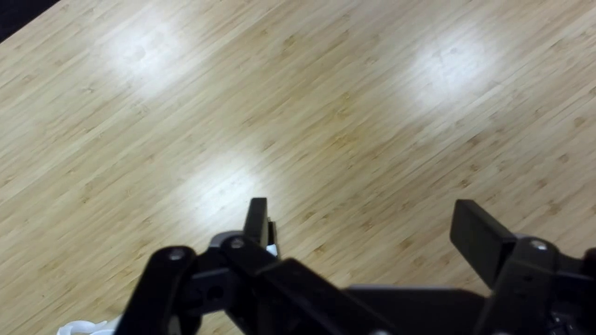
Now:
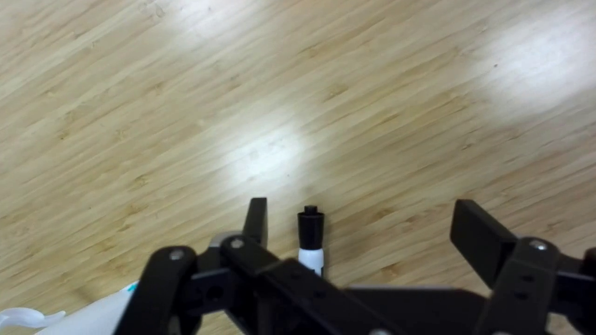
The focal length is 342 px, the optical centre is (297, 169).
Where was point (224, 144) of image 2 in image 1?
[201, 187]
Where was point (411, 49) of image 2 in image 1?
[309, 113]
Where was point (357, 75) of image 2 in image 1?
[280, 132]
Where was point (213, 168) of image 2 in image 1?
[196, 205]
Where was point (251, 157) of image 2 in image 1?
[220, 193]
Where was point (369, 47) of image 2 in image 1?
[284, 115]
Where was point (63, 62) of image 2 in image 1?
[79, 150]
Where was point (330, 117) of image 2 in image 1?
[267, 160]
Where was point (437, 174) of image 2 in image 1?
[337, 185]
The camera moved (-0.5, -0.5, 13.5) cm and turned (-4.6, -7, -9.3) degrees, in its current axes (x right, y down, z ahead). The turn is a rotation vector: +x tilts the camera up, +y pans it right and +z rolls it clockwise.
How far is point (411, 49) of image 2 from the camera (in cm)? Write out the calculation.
Same point in image 1: (309, 113)
Lens distortion: small
Corrected for the turn = (309, 113) rotated by (4.6, 7, 9.3) degrees = (363, 90)
Disparity in x = 363 − 411 = -48 px
Pixels from centre = 363 − 297 = 66 px
Depth = (focal length × move right − pixels from centre × move ahead) / disparity = (342 × (-0.5) − 66 × 13.5) / (-48) = (-171 − 891) / (-48) = -1062 / (-48) = 22.1 cm
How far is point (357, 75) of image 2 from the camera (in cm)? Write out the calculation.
Same point in image 1: (280, 132)
Lens distortion: small
Corrected for the turn = (280, 132) rotated by (4.6, 7, 9.3) degrees = (330, 105)
Disparity in y = 105 − 75 = 30 px
Pixels from centre = 105 − 169 = -64 px
Depth = (focal length × move down − pixels from centre × move ahead) / disparity = (342 × (-0.5) − (-64) × 13.5) / 30 = (-171 − (-864)) / 30 = 693 / 30 = 23.1 cm
